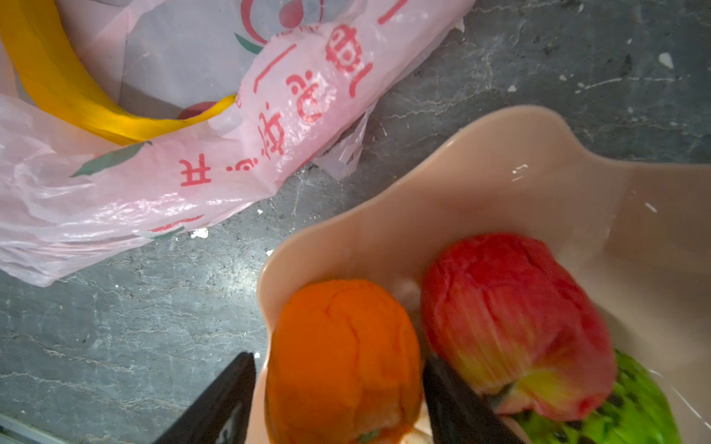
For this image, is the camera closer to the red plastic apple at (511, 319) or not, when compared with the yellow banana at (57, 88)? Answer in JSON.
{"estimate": true}
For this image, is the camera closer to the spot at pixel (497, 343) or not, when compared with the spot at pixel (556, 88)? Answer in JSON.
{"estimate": true}
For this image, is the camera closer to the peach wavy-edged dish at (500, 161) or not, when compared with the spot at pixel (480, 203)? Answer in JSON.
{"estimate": true}
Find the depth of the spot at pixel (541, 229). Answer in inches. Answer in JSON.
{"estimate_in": 4.8}
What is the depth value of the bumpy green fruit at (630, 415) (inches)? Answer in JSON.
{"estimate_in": 3.8}
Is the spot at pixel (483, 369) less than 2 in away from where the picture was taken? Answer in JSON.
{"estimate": false}
